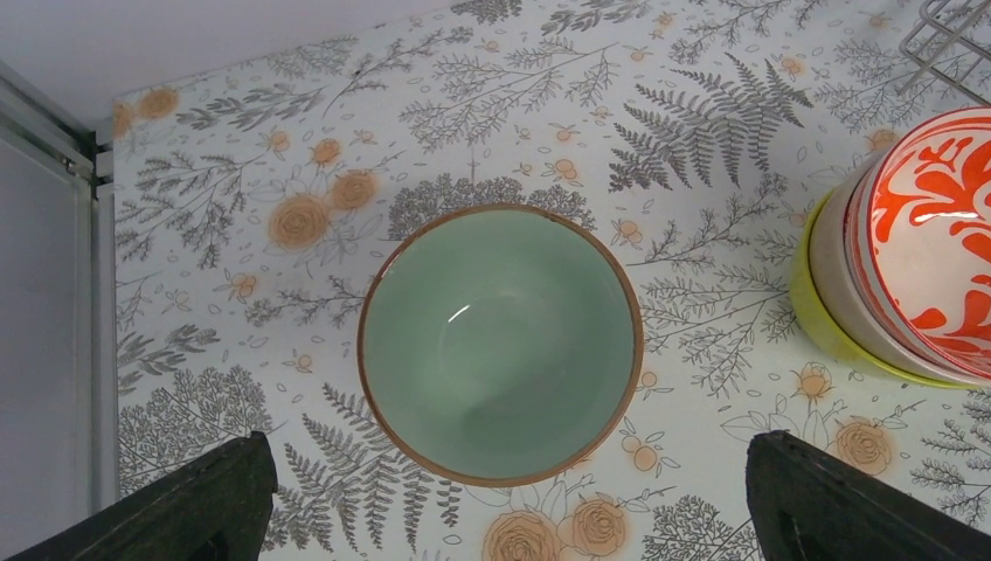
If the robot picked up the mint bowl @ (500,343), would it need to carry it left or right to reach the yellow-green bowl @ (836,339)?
Right
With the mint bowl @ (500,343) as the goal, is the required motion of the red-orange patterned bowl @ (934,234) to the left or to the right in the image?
Left
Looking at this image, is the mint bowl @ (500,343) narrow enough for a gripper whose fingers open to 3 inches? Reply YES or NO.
NO
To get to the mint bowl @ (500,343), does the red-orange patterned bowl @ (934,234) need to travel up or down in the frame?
Down
